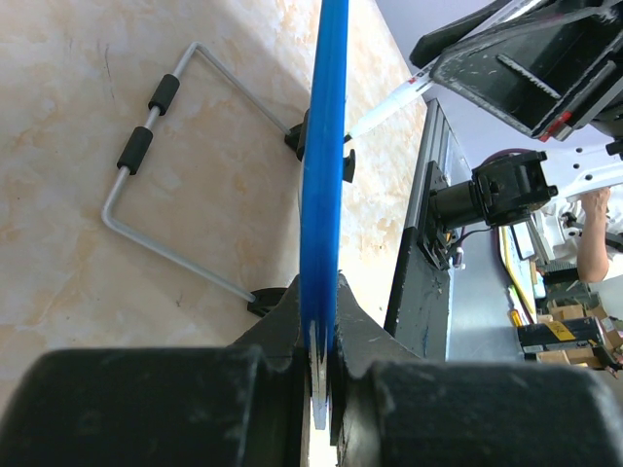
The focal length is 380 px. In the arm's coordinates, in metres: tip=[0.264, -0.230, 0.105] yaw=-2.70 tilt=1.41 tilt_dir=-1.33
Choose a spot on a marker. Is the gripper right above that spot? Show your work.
Marker: pixel (421, 82)
Spot straight below the gripper: (184, 318)
Gap right in the picture ≈ 0.031 m
Gap up in the picture ≈ 0.105 m
Picture right, in the arm's axes = (cos(yaw), sin(yaw)) = (cos(-2.70), sin(-2.70)) = (-0.904, -0.427)
Picture up, in the arm's axes = (-sin(yaw), cos(yaw)) = (0.427, -0.904)
Move = gap right * picture right + gap up * picture up = 0.031 * (-0.904, -0.427) + 0.105 * (0.427, -0.904) = (0.017, -0.108) m
Target = tip + move = (0.264, -0.230) + (0.017, -0.108) = (0.281, -0.338) m
Length of the move = sqrt(0.017^2 + (-0.108)^2) = 0.109 m
Lined up (within 0.02 m)? 0.109 >= 0.02, so no
